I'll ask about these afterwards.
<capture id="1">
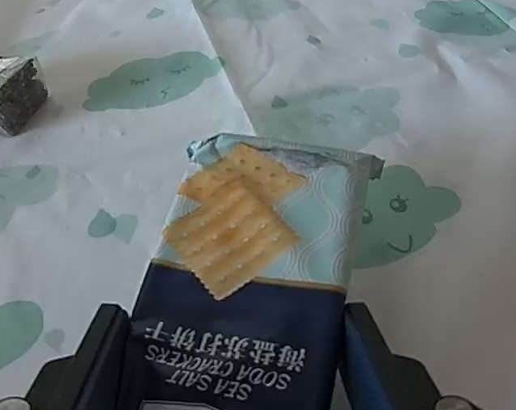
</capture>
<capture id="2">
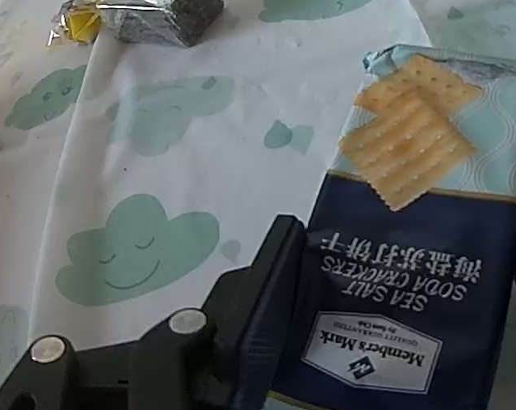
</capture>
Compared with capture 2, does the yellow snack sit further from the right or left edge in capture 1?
right
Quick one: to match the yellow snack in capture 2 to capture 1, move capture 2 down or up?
down
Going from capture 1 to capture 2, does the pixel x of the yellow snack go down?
no
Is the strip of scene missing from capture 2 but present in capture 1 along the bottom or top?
top
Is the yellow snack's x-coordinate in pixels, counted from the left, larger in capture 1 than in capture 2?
no
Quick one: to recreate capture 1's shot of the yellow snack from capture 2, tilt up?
yes
